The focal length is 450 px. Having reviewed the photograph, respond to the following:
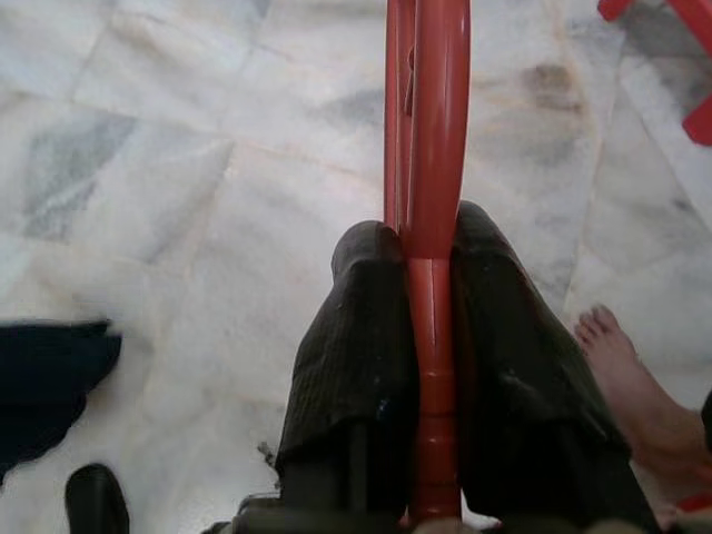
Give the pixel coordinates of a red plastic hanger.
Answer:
[428,111]

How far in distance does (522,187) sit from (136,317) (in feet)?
2.129

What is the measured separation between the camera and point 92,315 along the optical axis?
67.7 centimetres

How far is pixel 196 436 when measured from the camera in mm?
627

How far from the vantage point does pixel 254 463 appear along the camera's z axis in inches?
24.26

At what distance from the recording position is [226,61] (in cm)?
80.7

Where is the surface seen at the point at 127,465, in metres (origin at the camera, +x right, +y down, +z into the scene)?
(-0.316, 0.282, 0.617)

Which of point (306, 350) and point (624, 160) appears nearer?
point (306, 350)

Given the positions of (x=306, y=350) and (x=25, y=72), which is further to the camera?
(x=25, y=72)

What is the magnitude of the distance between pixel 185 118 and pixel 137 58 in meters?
0.162

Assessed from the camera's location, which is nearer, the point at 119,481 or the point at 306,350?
the point at 306,350

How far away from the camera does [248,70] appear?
2.630 feet

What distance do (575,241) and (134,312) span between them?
705 mm

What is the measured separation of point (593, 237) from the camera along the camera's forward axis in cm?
73.3

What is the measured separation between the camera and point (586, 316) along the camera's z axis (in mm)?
688

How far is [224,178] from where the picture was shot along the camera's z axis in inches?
29.19

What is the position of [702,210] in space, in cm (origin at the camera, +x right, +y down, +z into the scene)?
(59.2, -8.7, 76.2)

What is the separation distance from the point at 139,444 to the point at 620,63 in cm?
102.7
